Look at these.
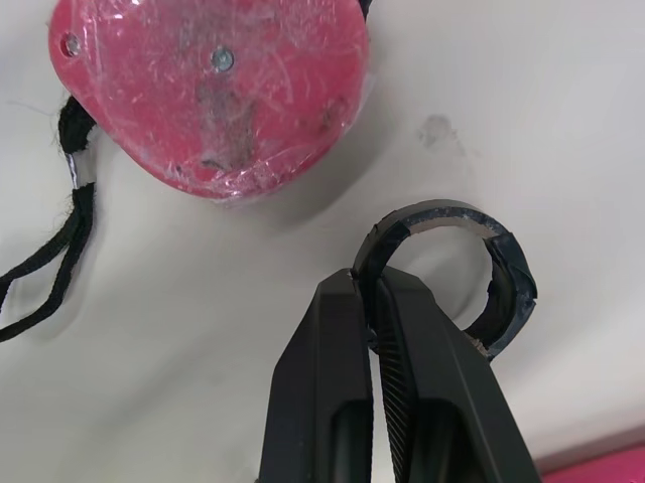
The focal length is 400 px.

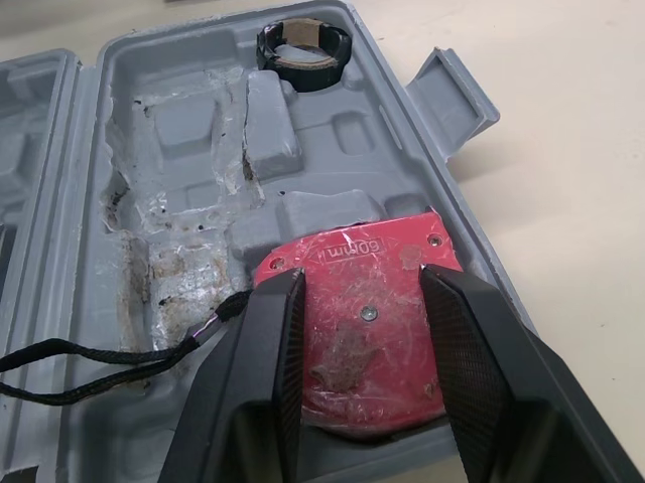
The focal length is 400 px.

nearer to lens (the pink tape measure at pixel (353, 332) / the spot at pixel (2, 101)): the pink tape measure at pixel (353, 332)
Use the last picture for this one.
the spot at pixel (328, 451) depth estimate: 3.5 inches
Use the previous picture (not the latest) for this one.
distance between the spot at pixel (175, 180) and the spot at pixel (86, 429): 3.2 inches
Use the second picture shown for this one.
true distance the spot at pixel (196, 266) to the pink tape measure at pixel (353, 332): 2.4 inches
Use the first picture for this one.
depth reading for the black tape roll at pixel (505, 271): 3.6 inches
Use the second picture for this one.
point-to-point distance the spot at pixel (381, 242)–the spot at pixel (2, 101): 7.7 inches
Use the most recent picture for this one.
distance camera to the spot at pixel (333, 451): 3.5 inches
